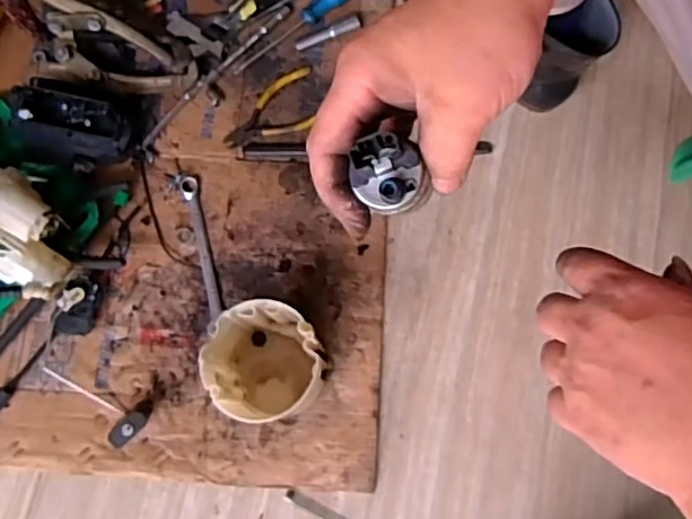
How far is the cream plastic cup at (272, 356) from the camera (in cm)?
63.0
